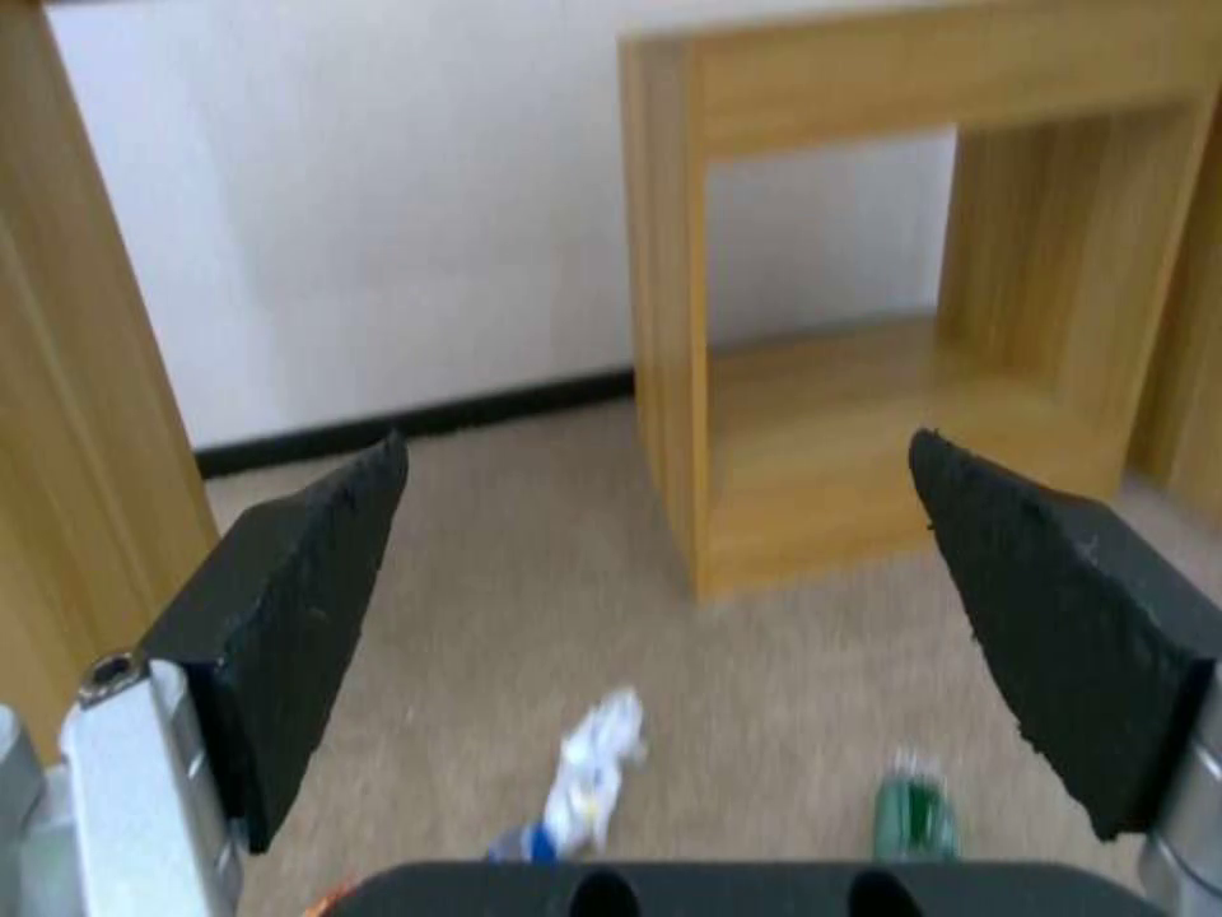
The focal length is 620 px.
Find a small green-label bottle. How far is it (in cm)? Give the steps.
Location: (914, 813)
Endpoints: (874, 808), (953, 805)
Apparent size = sqrt((953 - 874)^2 + (808 - 805)^2) = 79 px
True size: about 5.9 cm
Distance = focal length * true size / apparent size = 620 * 5.9 / 79 = 46.3 cm
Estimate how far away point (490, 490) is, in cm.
96.5
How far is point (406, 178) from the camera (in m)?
0.972
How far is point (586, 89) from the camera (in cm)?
97.5
